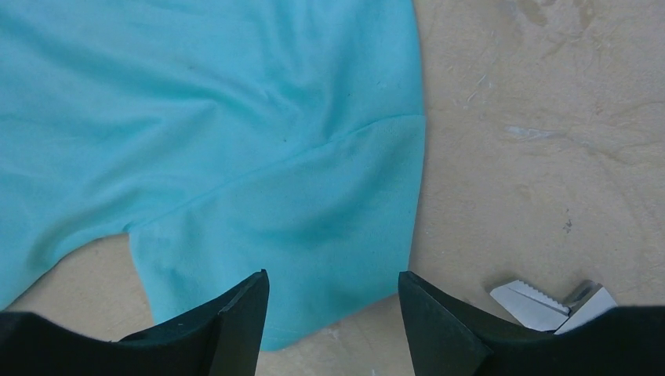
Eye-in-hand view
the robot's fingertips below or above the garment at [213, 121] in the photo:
below
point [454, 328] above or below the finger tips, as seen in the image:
below
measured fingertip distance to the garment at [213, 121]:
12.0 cm
